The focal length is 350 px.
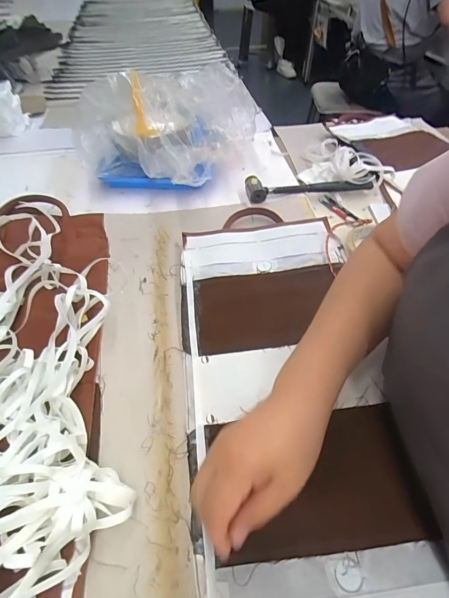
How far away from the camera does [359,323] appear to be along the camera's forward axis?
0.311 meters

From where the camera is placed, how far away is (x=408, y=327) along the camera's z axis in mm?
275

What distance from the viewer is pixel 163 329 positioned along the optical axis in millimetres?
454

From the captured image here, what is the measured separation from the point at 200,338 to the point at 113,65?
1.333 meters

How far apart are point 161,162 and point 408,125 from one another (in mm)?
663

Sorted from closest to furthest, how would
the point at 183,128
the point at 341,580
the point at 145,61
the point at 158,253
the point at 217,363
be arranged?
the point at 341,580 → the point at 217,363 → the point at 158,253 → the point at 183,128 → the point at 145,61

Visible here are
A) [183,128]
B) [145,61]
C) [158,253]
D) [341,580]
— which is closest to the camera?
[341,580]

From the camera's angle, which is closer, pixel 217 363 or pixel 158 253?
pixel 217 363

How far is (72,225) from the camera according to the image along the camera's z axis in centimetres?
57.6

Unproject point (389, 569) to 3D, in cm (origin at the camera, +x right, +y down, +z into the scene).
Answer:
(13.3, 21.8, 28.0)

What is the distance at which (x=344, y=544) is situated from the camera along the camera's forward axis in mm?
294

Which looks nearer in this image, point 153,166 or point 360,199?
point 153,166

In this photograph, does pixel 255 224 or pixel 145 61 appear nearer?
pixel 255 224

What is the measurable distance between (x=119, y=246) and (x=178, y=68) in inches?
43.50

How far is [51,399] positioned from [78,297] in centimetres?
14.5

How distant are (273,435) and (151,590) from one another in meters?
0.171

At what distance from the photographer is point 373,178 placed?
0.661 m

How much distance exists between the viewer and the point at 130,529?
31.2 cm

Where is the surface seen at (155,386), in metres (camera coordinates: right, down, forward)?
(-0.080, 0.101, 0.402)

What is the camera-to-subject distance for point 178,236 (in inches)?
22.16

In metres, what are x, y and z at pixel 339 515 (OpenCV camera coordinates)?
(0.102, 0.193, 0.310)

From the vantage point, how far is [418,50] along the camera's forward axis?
1446 mm

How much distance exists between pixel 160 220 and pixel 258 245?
18.0cm
